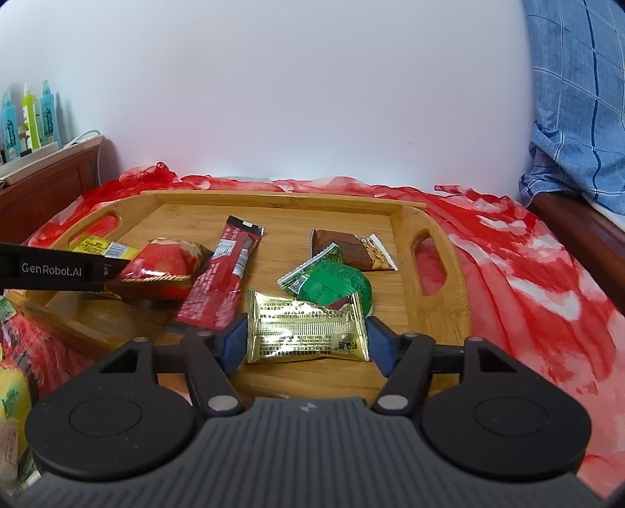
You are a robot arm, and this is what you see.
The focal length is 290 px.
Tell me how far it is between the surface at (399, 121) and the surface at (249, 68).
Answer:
29.9 cm.
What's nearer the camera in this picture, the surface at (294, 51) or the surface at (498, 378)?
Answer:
The surface at (498, 378).
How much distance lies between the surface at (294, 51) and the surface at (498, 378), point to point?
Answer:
55.5 cm.
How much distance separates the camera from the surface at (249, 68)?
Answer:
46.8 cm.
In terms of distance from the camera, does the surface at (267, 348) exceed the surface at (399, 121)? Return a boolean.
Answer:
False
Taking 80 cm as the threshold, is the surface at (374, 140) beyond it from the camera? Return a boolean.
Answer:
False
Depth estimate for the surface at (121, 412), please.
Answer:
4.5 cm.
